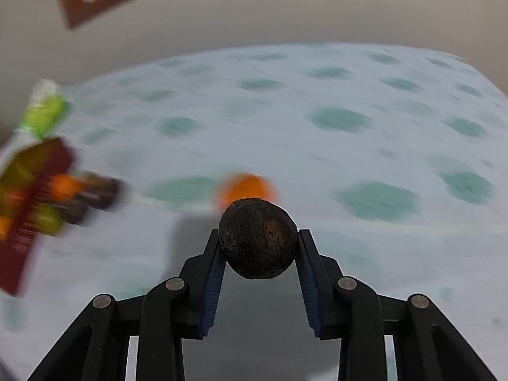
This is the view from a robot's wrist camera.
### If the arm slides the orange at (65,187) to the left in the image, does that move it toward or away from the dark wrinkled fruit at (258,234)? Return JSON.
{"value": "away from"}

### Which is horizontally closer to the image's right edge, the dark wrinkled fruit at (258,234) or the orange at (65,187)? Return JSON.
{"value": "the dark wrinkled fruit"}

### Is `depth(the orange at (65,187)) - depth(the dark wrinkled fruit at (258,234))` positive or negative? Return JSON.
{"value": "positive"}

